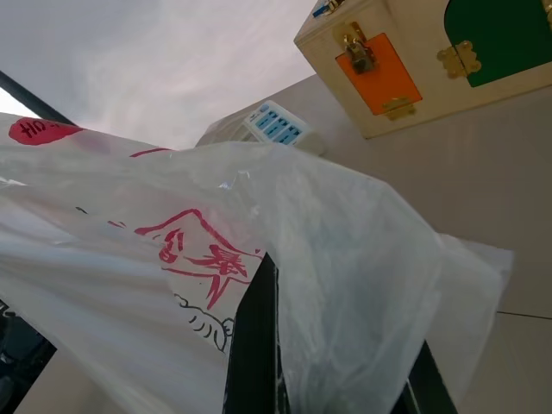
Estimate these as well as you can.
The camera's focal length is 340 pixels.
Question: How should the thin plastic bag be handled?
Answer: Grasp it gently to avoid tearing.

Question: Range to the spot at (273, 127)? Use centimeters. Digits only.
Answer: 46.9

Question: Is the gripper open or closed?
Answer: The gripper is open, with its black fingers apart.

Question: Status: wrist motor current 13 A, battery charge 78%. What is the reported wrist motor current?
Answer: The reported wrist motor current is 13 A.

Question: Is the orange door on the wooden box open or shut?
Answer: The orange door is shut.

